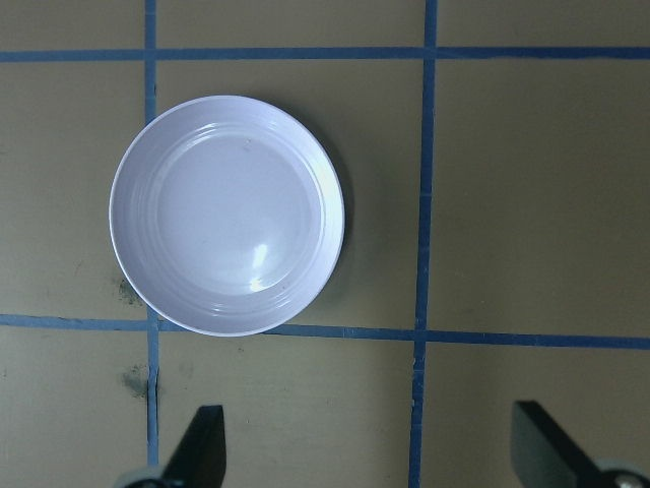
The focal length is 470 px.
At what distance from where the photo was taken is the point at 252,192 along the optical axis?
41.2cm

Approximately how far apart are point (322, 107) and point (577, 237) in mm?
243

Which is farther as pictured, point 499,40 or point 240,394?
point 240,394

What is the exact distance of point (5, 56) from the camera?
0.424 metres

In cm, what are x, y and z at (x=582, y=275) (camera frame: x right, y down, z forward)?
(21.3, 2.9, 39.7)

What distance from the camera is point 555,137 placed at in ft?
1.282

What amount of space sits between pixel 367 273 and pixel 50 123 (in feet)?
1.043

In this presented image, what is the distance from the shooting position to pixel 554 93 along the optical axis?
38.8cm

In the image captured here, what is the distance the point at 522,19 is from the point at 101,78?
1.205 ft

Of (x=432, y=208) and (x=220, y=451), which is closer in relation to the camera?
(x=220, y=451)

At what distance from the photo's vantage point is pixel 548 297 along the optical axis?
40.0cm

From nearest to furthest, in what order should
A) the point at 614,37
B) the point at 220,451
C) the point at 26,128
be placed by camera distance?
the point at 220,451 → the point at 614,37 → the point at 26,128

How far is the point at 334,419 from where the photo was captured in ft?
1.388

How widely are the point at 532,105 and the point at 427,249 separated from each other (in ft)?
0.486

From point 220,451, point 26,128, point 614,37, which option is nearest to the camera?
point 220,451

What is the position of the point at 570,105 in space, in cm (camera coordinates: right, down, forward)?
(19.8, -11.3, 38.8)

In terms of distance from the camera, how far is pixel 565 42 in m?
0.385

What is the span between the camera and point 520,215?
39.7cm

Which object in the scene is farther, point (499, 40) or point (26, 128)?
point (26, 128)

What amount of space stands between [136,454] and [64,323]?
0.141 metres

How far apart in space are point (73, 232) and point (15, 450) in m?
0.224

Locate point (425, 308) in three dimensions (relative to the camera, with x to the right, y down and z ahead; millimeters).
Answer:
(82, 59, 410)

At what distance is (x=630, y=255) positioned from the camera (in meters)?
0.393
